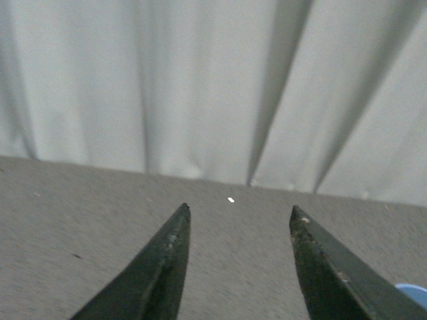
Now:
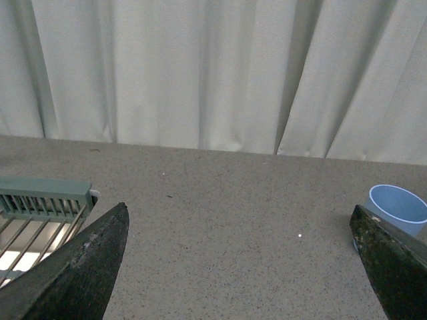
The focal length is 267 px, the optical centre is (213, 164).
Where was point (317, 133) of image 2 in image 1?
[305, 162]
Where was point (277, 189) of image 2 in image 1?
[241, 247]
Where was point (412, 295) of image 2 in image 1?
on the gripper
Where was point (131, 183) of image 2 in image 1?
[28, 230]
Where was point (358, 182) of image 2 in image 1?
[357, 235]
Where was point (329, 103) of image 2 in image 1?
[324, 122]
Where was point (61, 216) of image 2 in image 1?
out of view
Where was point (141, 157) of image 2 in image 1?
[59, 184]
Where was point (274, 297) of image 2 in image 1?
out of view
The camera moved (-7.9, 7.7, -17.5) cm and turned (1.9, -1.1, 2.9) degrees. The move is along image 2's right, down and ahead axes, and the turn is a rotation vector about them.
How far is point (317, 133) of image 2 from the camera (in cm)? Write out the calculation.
Same point in image 1: (305, 162)
Lens distortion: small
Without the rotation = (305, 162) rotated by (-1.9, 1.1, -2.9) degrees = (311, 166)
Shift in y = 166 - 133 = 33 px
Pixels from centre = 166 - 164 = 2 px
Depth = (focal length * move down - pixels from centre * move ahead) / shift = (267 * 7.7 - 2 * (-17.5)) / 33 = (2055.9 - (-35)) / 33 = 2090.9 / 33 = 63.4 cm
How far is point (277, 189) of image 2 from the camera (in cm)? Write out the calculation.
Same point in image 1: (241, 247)
Lens distortion: small
Without the rotation = (241, 247) rotated by (-1.9, 1.1, -2.9) degrees = (251, 255)
Shift in y = 255 - 189 = 66 px
Pixels from centre = 255 - 164 = 91 px
Depth = (focal length * move down - pixels from centre * move ahead) / shift = (267 * 7.7 - 91 * (-17.5)) / 66 = (2055.9 - (-1592.5)) / 66 = 3648.4 / 66 = 55.3 cm
